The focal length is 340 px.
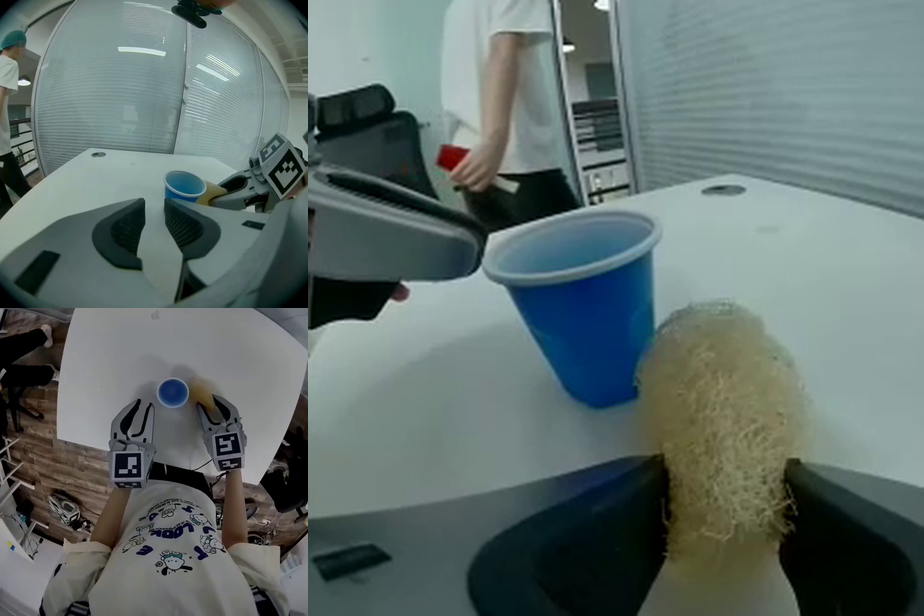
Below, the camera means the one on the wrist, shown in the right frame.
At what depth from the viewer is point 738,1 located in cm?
42.8

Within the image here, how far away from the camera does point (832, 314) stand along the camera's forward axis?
0.583 ft

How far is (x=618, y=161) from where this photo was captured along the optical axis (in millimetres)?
2118

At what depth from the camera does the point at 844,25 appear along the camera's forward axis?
0.286 m

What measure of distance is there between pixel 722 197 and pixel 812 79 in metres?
0.227

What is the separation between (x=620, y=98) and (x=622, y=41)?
168 millimetres

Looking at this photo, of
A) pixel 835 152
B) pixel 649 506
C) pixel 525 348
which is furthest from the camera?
pixel 835 152

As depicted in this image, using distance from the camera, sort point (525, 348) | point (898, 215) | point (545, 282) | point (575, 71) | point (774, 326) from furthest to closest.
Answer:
point (575, 71) > point (898, 215) > point (525, 348) > point (774, 326) > point (545, 282)

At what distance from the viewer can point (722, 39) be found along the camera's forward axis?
50.2cm

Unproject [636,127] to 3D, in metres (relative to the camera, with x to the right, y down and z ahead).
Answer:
(0.036, -0.533, 0.952)

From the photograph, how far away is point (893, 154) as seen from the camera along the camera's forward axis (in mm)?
299

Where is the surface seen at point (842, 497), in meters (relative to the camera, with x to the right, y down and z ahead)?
(0.049, 0.047, 0.063)

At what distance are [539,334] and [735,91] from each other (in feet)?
1.973

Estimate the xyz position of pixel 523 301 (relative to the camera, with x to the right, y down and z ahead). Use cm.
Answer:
(-3.4, -0.2, 13.2)

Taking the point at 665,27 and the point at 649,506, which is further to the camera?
the point at 665,27

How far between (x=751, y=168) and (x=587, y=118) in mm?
1703

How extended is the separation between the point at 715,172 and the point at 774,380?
2.229ft

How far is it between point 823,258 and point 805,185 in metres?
0.299

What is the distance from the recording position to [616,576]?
7.7 centimetres

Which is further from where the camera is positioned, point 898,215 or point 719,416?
point 898,215

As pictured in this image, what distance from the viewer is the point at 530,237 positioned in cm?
16.0

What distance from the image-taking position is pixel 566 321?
5.16 inches

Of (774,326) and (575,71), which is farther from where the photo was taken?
(575,71)
